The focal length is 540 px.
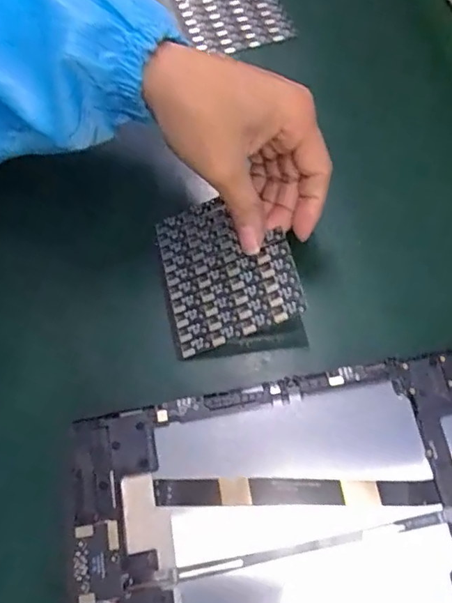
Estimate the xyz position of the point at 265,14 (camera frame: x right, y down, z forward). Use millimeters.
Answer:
(34, -228, 471)

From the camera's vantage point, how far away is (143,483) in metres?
0.276

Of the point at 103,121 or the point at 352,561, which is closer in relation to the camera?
the point at 352,561

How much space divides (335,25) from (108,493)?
0.517 metres

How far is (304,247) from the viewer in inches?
14.06

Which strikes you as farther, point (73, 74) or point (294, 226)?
point (294, 226)

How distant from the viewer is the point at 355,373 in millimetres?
290

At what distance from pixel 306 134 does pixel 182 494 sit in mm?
201

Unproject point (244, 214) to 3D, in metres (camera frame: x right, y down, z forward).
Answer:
(0.011, -0.050, 0.329)

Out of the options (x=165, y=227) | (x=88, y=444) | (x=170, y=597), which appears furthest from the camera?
(x=165, y=227)

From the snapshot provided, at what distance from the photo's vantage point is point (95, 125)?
330mm

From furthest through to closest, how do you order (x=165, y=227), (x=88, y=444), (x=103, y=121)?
1. (x=165, y=227)
2. (x=103, y=121)
3. (x=88, y=444)

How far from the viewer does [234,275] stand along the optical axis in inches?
13.42

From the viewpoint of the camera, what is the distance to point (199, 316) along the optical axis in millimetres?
339

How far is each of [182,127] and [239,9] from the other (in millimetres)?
231

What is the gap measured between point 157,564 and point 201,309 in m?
0.150

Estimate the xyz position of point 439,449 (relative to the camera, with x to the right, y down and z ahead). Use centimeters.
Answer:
(11.0, 7.6, 26.6)

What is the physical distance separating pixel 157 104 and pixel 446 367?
207mm

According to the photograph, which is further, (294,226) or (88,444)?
(294,226)

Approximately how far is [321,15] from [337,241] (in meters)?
0.341

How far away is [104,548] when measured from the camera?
0.261 meters

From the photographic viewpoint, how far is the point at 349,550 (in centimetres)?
26.8

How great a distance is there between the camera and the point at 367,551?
10.44 inches
